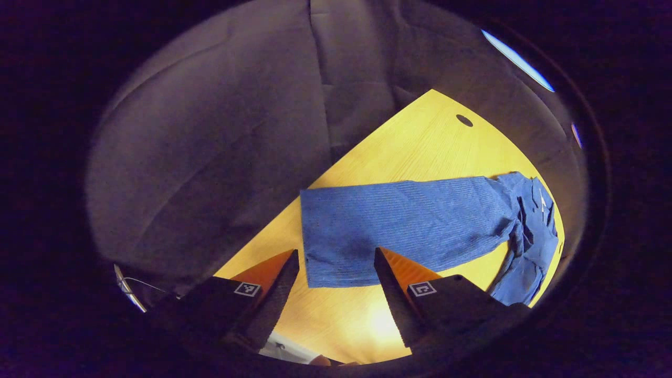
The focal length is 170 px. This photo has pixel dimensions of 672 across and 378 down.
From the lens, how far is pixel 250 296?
6.0cm

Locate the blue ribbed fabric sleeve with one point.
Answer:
[403,226]

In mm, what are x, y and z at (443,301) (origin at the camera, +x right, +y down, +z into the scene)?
(52, 58, 51)

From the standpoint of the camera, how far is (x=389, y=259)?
116 millimetres

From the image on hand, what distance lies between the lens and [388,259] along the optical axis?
116mm

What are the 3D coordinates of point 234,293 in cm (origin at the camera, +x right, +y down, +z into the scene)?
(-5.2, 5.8, 6.0)

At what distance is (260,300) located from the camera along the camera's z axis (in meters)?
0.062

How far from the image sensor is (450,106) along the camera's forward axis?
32.5 centimetres

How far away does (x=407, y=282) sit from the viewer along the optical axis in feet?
0.265

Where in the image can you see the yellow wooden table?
[415, 153]

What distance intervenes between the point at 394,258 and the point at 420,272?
0.097ft

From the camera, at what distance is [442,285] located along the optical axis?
2.53 inches

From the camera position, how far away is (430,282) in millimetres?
71
